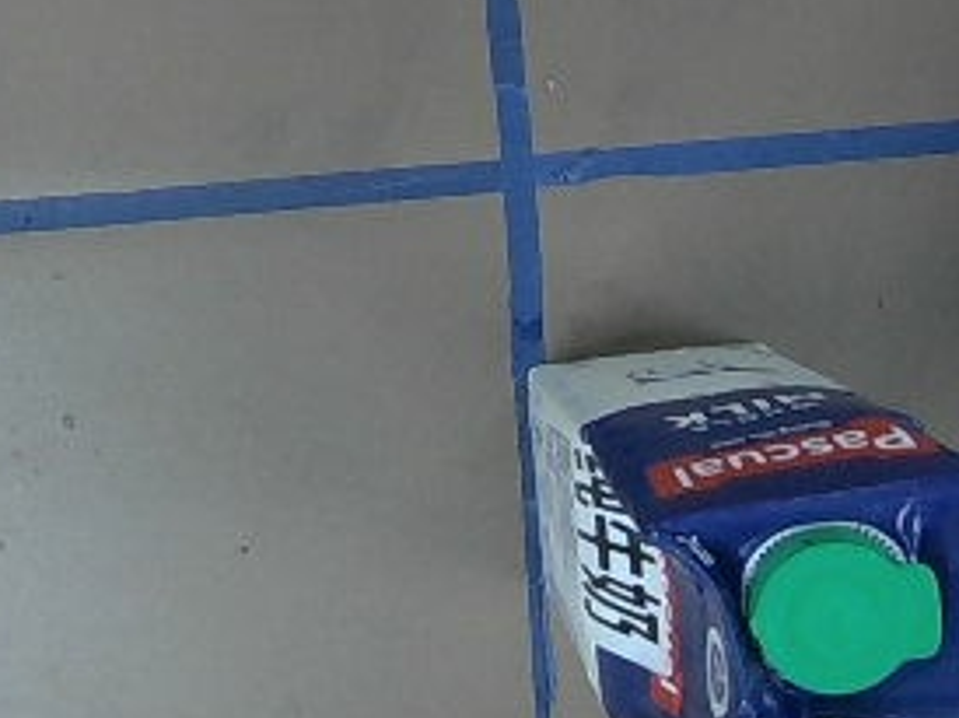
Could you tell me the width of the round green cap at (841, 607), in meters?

It's about 0.037 meters across.

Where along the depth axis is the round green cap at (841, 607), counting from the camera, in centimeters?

Somewhere near 31.2 centimeters.

